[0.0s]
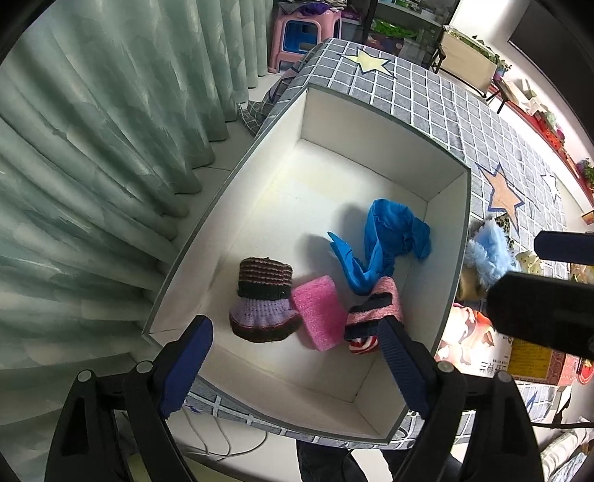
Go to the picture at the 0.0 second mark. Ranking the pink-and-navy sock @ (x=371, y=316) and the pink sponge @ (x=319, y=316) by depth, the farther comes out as the pink sponge.
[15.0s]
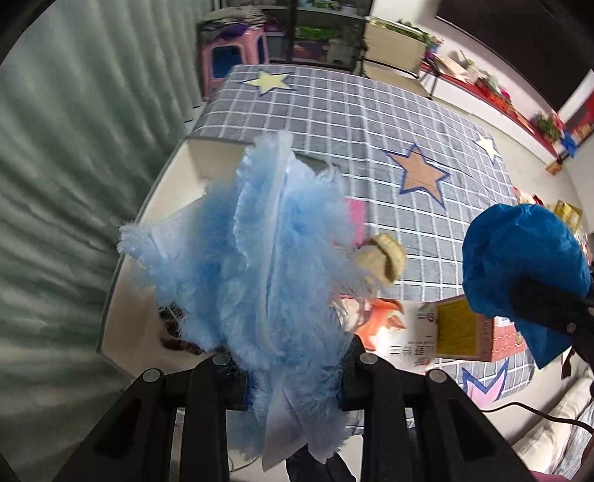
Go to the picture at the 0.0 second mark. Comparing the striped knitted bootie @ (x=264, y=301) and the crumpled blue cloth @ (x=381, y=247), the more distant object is the crumpled blue cloth.
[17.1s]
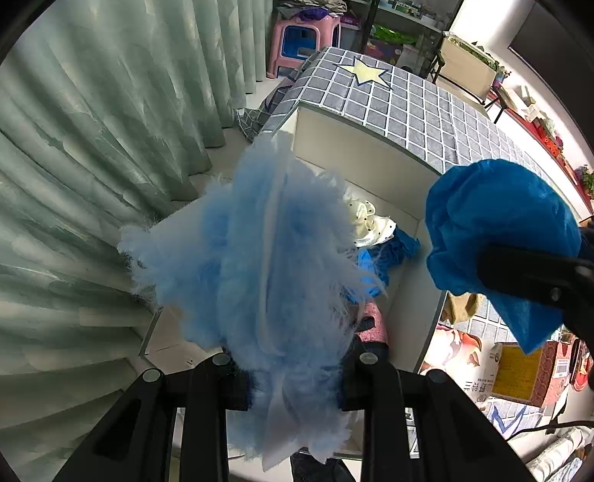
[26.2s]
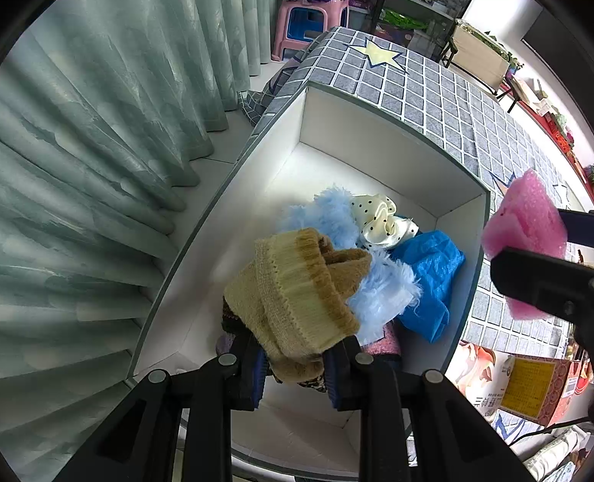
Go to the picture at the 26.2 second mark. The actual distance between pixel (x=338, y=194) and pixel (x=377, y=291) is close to 8.7 cm.
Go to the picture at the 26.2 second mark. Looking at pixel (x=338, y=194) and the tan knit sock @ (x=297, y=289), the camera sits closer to the tan knit sock @ (x=297, y=289).
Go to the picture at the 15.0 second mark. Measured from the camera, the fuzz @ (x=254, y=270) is 7.0 cm away.
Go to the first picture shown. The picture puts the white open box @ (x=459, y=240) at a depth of 17.7 cm.
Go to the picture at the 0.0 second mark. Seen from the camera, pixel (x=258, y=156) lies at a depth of 19.5 cm.
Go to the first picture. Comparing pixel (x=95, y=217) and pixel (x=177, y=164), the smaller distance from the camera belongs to pixel (x=95, y=217).
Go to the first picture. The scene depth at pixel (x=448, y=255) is 18.5 cm.
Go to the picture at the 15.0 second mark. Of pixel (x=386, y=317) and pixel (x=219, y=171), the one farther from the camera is pixel (x=219, y=171).
